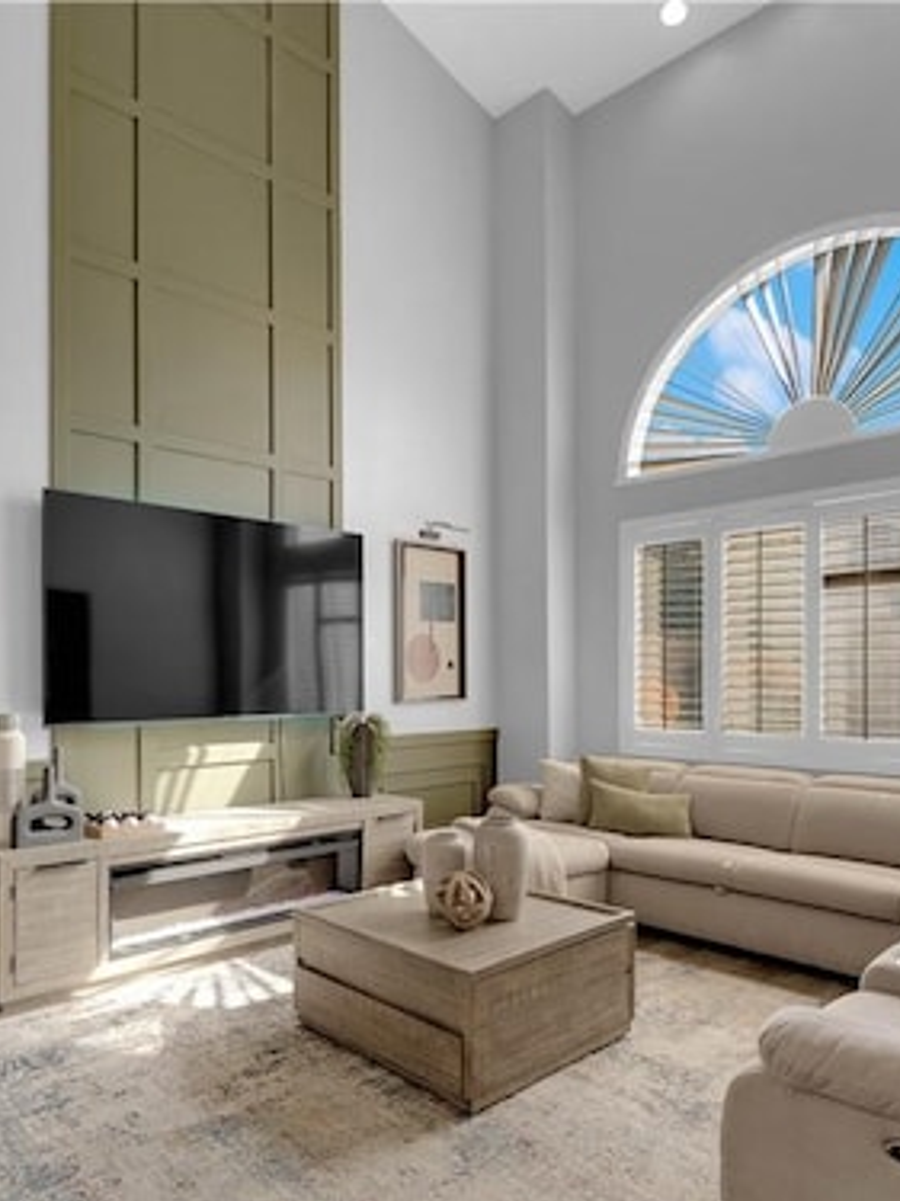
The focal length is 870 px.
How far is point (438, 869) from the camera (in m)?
2.926
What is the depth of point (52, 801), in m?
3.510
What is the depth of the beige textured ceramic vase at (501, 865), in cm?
291.6
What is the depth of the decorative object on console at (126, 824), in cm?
382.6
